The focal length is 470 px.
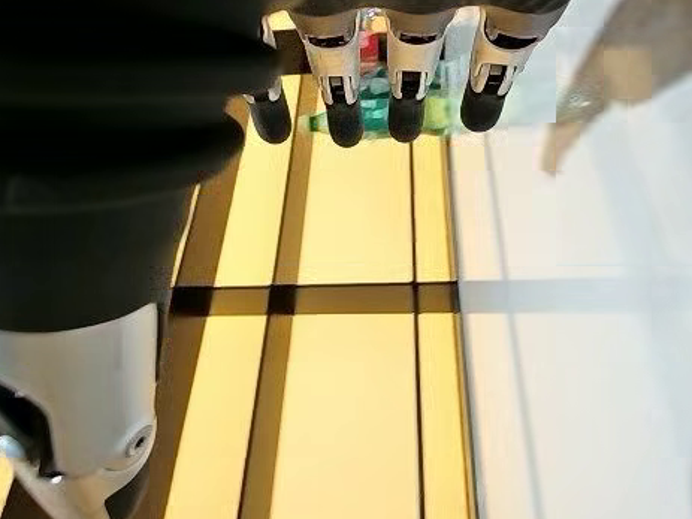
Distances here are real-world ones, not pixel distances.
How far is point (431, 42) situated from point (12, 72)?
11.3cm

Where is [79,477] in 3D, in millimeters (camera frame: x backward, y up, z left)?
(-78, -36, 44)

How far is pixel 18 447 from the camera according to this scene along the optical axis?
0.246 feet

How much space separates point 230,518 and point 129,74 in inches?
25.50

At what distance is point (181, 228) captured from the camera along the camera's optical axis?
7.3 centimetres

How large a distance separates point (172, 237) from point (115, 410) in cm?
3.1

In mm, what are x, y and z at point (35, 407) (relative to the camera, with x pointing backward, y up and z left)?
(-74, -23, 49)

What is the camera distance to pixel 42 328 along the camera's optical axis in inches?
2.63

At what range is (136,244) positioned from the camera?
6.7 cm

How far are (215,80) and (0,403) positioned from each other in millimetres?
59

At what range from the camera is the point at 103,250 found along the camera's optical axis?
65 mm

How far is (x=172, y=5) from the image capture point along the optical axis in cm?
5.7

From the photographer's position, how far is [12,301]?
64 mm

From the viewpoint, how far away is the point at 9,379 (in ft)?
0.229

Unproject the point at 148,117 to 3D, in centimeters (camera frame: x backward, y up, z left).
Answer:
(-6.1, 1.8, 2.5)

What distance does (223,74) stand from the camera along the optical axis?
0.208 ft
